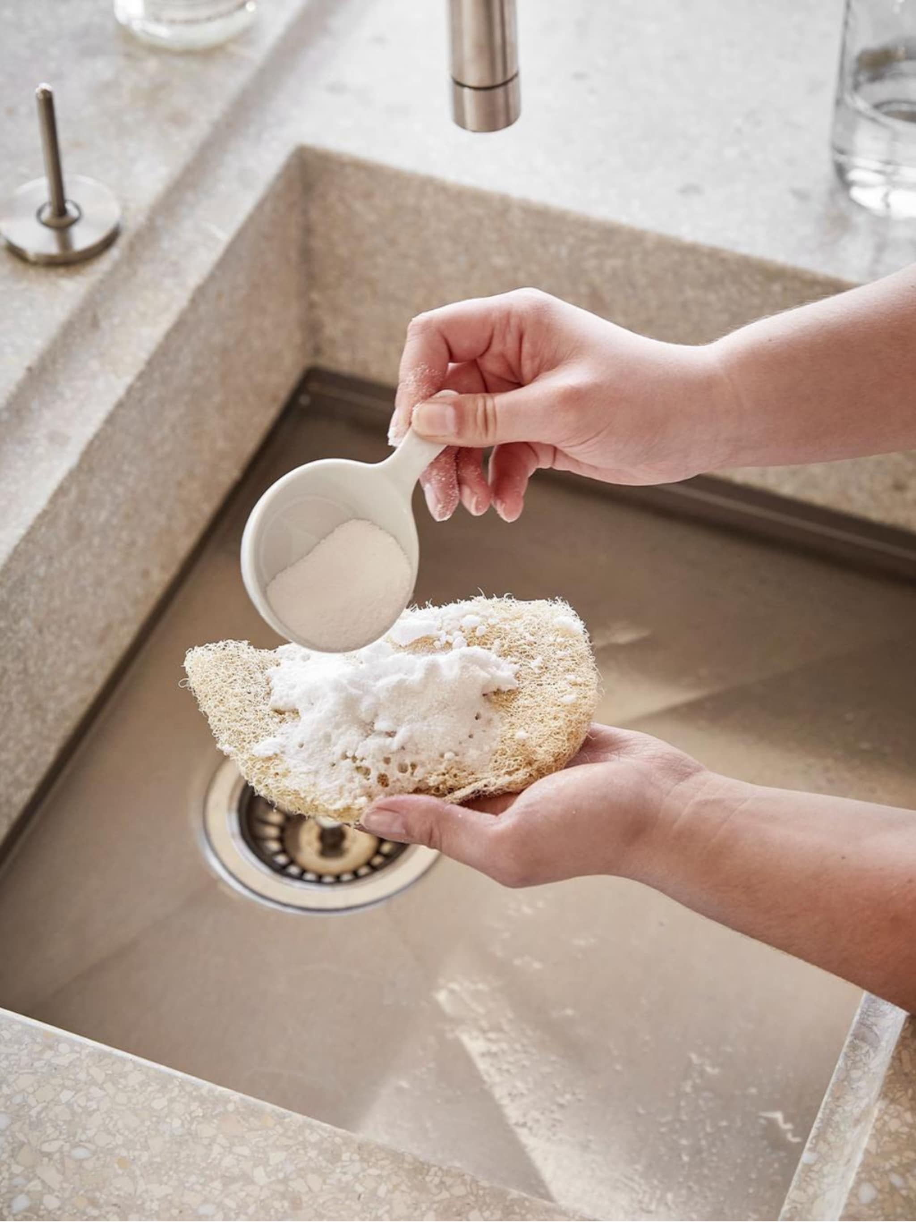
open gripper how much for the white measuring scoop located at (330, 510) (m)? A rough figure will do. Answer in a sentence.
Side to side, the width of the white measuring scoop located at (330, 510) is about 0.07 metres.
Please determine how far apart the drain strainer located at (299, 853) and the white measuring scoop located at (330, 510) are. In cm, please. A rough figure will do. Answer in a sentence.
A straight line from the drain strainer located at (299, 853) to the white measuring scoop located at (330, 510) would be 21 centimetres long.
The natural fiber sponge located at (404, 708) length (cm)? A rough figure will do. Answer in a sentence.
The actual length of the natural fiber sponge located at (404, 708) is close to 15 centimetres.
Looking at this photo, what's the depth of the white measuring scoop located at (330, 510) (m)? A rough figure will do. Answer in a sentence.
Measured from the camera, the white measuring scoop located at (330, 510) is 0.84 metres away.
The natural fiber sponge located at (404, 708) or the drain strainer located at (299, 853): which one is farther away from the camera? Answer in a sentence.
Measured from the camera, the farther of the natural fiber sponge located at (404, 708) and the drain strainer located at (299, 853) is the drain strainer.
